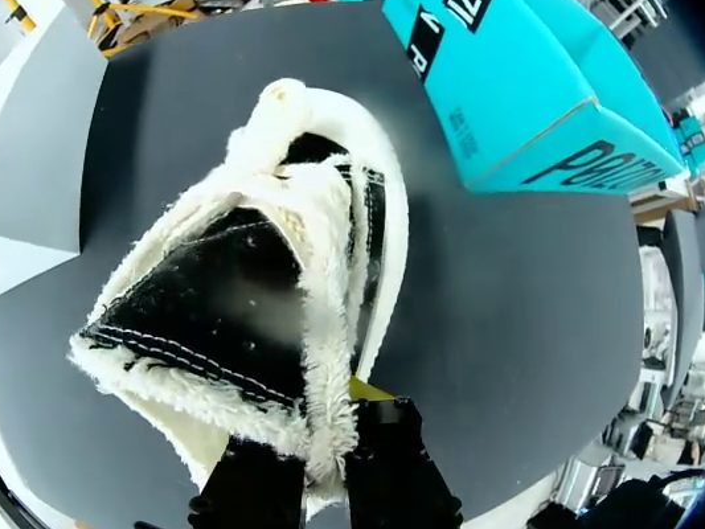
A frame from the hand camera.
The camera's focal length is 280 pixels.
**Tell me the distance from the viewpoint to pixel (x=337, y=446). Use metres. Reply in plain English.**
Pixel (x=337, y=446) sits about 0.068 m away.

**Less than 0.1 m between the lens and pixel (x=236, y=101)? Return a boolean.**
false

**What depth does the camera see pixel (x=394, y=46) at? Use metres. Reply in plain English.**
0.252 m, roughly.

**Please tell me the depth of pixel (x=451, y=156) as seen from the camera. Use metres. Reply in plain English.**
Roughly 0.240 m from the viewpoint.

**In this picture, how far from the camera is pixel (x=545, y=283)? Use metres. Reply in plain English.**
Looks like 0.243 m.

